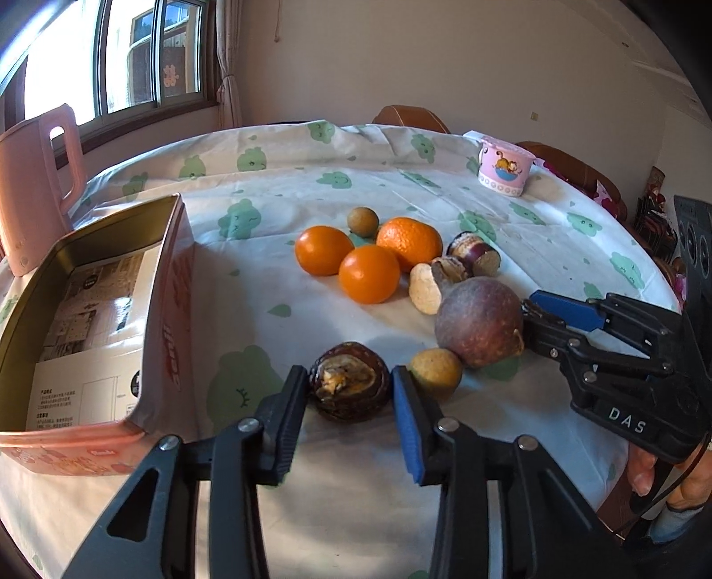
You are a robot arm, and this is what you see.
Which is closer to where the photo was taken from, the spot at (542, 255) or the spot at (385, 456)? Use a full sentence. Of the spot at (542, 255) and the spot at (385, 456), the shallower in depth is the spot at (385, 456).
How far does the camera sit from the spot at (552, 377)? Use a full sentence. The spot at (552, 377) lies at roughly 12.8 centimeters from the camera.
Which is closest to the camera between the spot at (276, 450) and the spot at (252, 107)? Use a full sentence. Comparing the spot at (276, 450) with the spot at (252, 107), the nearer to the camera is the spot at (276, 450).
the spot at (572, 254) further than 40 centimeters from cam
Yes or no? No.
